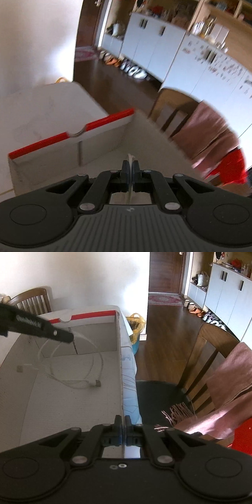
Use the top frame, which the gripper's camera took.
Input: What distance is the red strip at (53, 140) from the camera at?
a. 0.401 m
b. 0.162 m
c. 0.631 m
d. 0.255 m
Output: b
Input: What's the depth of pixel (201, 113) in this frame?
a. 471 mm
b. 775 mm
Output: a
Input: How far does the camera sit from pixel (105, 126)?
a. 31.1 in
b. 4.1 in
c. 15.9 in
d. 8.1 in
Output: d
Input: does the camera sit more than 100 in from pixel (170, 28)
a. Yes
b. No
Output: b
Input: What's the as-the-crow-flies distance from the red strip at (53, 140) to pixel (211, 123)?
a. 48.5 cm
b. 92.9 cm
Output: a
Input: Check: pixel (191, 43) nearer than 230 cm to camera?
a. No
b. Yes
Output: b
